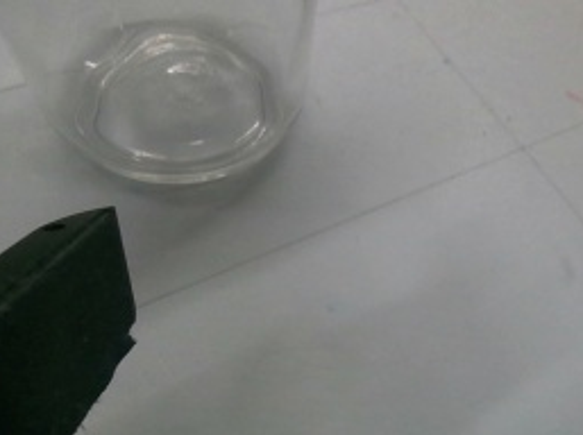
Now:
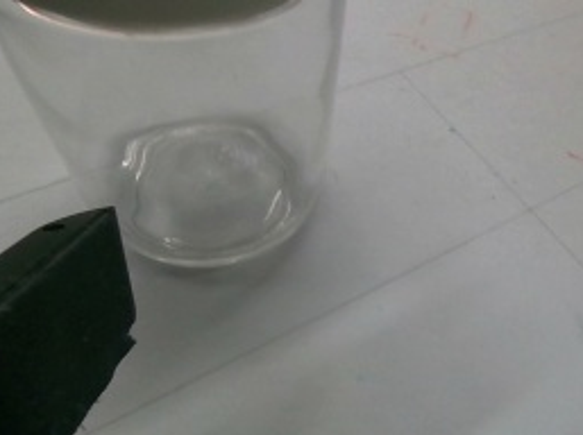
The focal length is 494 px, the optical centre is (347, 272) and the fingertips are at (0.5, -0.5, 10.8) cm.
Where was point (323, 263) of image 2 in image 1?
[297, 188]
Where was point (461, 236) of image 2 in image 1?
[449, 171]
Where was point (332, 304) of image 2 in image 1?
[305, 232]
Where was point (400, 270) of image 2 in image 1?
[380, 201]
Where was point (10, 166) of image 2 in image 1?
out of view
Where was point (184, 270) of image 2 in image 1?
[148, 187]
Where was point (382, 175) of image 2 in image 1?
[367, 102]
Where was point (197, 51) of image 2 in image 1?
out of view
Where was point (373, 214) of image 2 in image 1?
[354, 141]
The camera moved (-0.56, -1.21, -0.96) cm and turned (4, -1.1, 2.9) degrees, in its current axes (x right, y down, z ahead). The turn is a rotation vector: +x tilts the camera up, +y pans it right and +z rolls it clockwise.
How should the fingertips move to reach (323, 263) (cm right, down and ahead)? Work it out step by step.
In image 1: (297, 188)
Lens distortion: small
With the camera's turn undone = (297, 188) rotated by (-4, 1.1, -2.9) degrees = (304, 226)
Shift in y = 226 - 263 = -37 px
Pixels from centre = 226 - 272 = -46 px
Depth = (focal length * move down - pixels from centre * move ahead) / shift = (494 * (-1.21) - (-46) * (-0.96)) / (-37) = (-597.74 - 44.16) / (-37) = -641.9 / (-37) = 17.3 cm
Right of the camera = (x - centre x) * depth / focal length = (323 - 347) * 17.3 / 494 = -0.8 cm
Down from the camera = (y - centre y) * depth / focal length = (263 - 272) * 17.3 / 494 = -0.3 cm
From the fingertips = (right, down, depth) - fingertips = (-0.8, -0.3, 17.3) - (0.5, -0.5, 10.8) = (-1.3, 0.2, 6.5) cm
If I closed now, would that point be between the fingertips? no
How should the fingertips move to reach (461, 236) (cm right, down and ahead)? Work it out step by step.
In image 1: (449, 171)
Lens distortion: small
With the camera's turn undone = (449, 171) rotated by (-4, 1.1, -2.9) degrees = (453, 201)
Shift in y = 201 - 236 = -35 px
Pixels from centre = 201 - 272 = -71 px
Depth = (focal length * move down - pixels from centre * move ahead) / shift = (494 * (-1.21) - (-71) * (-0.96)) / (-35) = (-597.74 - 68.16) / (-35) = -665.9 / (-35) = 19.0 cm
Right of the camera = (x - centre x) * depth / focal length = (461 - 347) * 19.0 / 494 = 4.4 cm
Down from the camera = (y - centre y) * depth / focal length = (236 - 272) * 19.0 / 494 = -1.4 cm
From the fingertips = (right, down, depth) - fingertips = (4.4, -1.4, 19.0) - (0.5, -0.5, 10.8) = (3.9, -0.9, 8.2) cm
If I closed now, would that point be between the fingertips? no
